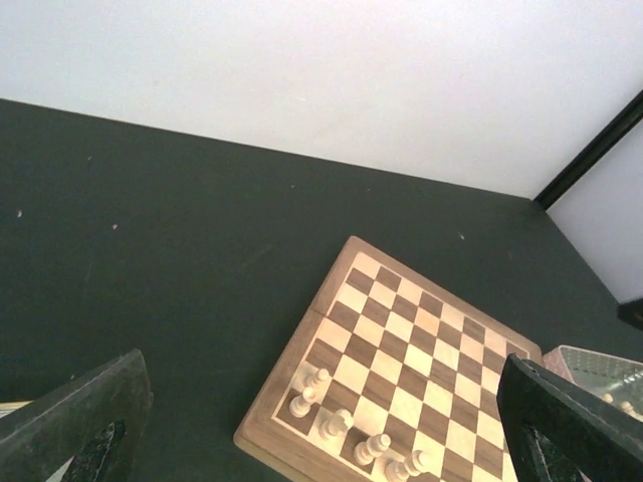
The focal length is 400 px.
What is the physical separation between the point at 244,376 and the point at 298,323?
0.232ft

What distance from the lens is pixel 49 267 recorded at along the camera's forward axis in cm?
35.6

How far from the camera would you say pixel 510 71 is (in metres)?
0.648

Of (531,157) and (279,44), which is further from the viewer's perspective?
(531,157)

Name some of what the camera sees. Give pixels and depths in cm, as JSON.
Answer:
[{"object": "board", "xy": [397, 346], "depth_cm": 41.3}]

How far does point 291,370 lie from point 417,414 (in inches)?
5.00

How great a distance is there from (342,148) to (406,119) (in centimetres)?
12.0

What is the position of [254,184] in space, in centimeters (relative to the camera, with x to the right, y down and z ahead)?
(-9.4, -8.3, 54.4)

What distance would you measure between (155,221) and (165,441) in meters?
0.233

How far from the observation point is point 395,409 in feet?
1.191

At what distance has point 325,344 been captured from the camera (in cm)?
38.1

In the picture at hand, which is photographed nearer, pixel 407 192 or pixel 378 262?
pixel 378 262

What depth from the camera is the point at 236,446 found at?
0.314 meters

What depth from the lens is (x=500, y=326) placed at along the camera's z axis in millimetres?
502

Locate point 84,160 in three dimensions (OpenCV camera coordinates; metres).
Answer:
(-0.281, -0.099, 0.461)

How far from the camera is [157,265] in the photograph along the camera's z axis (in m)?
0.399

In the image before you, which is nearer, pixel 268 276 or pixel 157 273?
pixel 157 273

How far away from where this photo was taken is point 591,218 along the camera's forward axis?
82.8 cm
